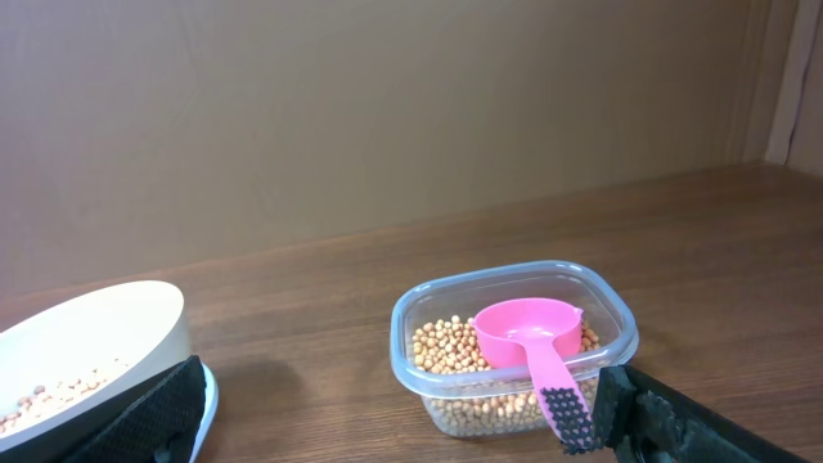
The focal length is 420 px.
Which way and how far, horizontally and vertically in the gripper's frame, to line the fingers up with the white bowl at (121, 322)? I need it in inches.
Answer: left by 10.2 / down by 6.3
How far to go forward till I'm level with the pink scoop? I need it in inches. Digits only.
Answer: 7.4
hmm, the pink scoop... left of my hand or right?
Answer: right
